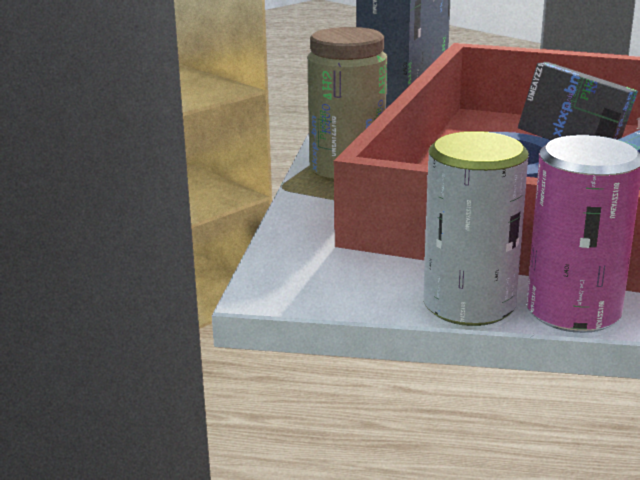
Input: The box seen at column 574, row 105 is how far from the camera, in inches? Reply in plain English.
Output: Roughly 36.1 inches from the viewpoint.
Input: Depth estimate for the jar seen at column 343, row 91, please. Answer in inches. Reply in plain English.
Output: 34.3 inches.
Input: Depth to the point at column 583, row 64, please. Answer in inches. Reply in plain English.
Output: Depth: 40.9 inches.
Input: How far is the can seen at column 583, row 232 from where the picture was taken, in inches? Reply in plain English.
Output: Looks like 24.6 inches.
